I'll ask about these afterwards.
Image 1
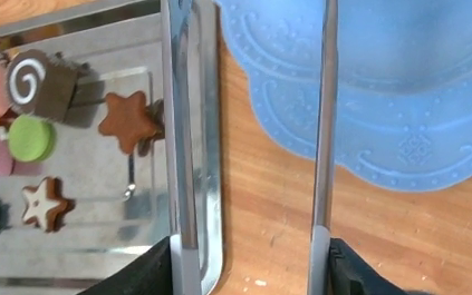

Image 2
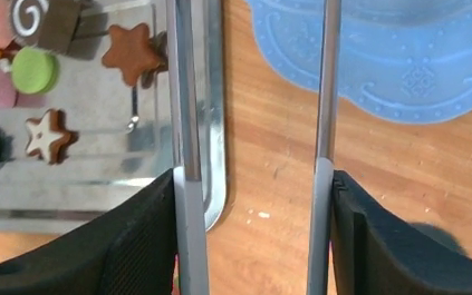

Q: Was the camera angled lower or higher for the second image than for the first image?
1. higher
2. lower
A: 2
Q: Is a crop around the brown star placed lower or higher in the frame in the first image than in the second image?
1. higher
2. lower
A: 2
